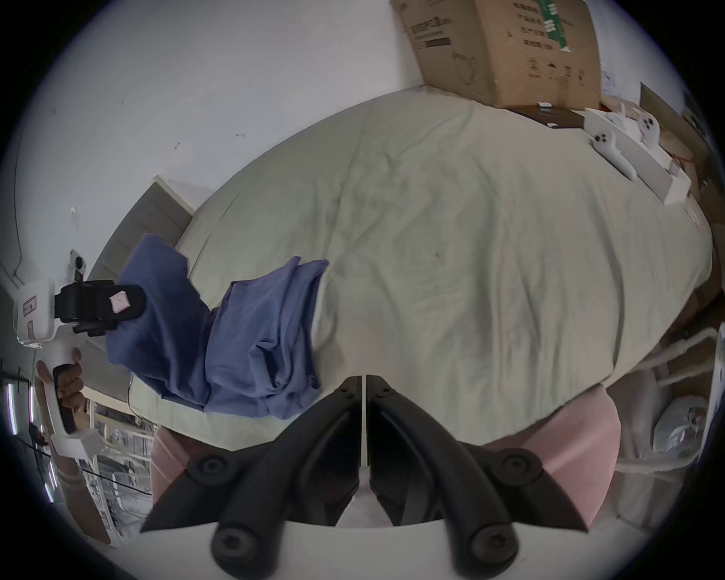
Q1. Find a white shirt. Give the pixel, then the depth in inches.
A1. Not in the image

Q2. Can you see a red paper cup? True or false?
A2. False

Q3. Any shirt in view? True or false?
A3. True

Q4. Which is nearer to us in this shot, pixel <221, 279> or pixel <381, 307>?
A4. Pixel <381, 307>

